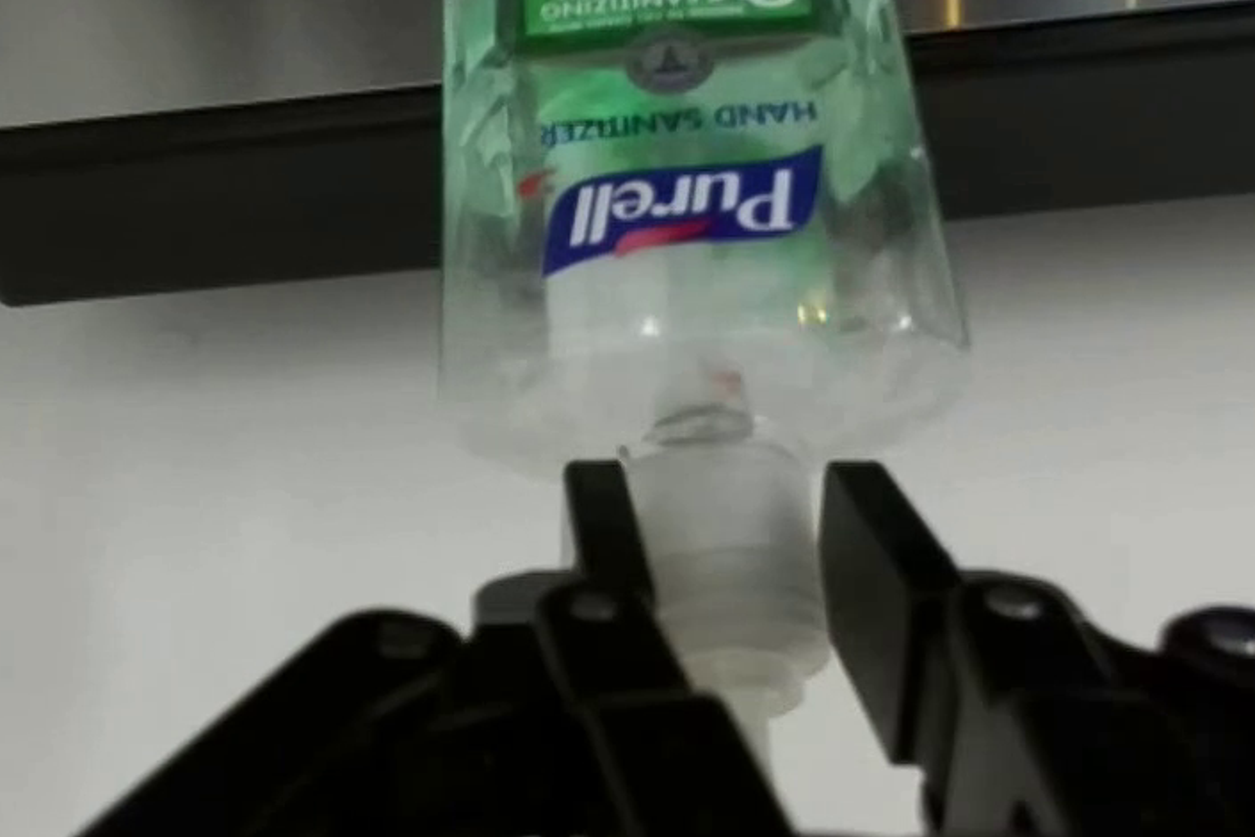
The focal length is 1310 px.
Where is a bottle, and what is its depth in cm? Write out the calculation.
Position in the image: (689, 139)
Edge pixels: (444, 299), (958, 299)
Size in the image = 958 - 444 = 514 px
Actual size ≈ 7.0 cm
Distance = focal length × actual size / size in the image = 1310 × 7.0 / 514 = 17.8 cm
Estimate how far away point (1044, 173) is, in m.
0.309
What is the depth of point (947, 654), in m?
0.127
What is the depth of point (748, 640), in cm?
15.8
